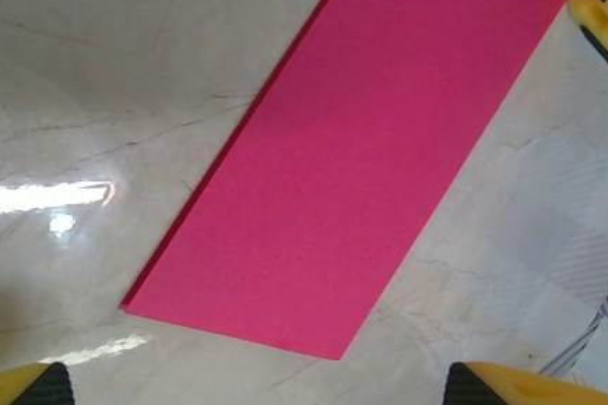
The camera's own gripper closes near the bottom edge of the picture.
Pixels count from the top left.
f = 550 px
Prompt: pointing at the pink paper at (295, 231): required horizontal and vertical move
Response: Right: 1.0 centimetres / up: 0.2 centimetres.

Prompt: how far is the pink paper in front of gripper along the direction its pointing
Response: 4.9 centimetres.

